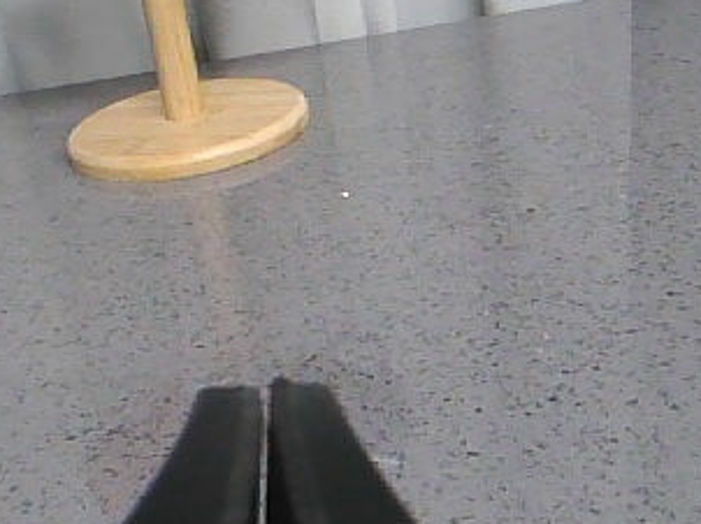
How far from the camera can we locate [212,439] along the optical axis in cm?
9.9

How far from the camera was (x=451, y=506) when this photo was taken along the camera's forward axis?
307 mm

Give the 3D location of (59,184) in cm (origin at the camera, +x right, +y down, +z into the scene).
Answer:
(-15.0, -4.0, 57.8)

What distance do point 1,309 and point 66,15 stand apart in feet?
1.173

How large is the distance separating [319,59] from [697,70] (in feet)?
0.768

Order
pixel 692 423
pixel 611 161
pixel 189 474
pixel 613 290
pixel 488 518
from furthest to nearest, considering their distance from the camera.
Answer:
pixel 611 161 > pixel 613 290 > pixel 692 423 > pixel 488 518 > pixel 189 474

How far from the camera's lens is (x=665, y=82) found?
1.954ft

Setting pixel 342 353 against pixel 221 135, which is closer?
pixel 342 353

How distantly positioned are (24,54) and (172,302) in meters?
0.392

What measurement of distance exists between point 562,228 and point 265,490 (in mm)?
370

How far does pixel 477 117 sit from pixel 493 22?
18.1 cm

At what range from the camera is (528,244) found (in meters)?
0.446

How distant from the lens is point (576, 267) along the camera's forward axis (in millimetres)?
423

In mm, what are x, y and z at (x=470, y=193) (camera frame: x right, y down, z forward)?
(51, -30, 498)

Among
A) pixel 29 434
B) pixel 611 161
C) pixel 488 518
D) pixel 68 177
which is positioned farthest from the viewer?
pixel 68 177

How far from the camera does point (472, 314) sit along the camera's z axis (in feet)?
1.316

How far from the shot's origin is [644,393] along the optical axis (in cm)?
34.5

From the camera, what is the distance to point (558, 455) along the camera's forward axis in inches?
12.72

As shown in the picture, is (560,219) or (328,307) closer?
(328,307)

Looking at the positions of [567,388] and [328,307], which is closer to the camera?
[567,388]

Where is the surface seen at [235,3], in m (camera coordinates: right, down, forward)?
(-0.076, -0.172, 0.748)

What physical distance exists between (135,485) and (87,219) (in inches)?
8.84

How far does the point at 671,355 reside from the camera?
0.362 meters
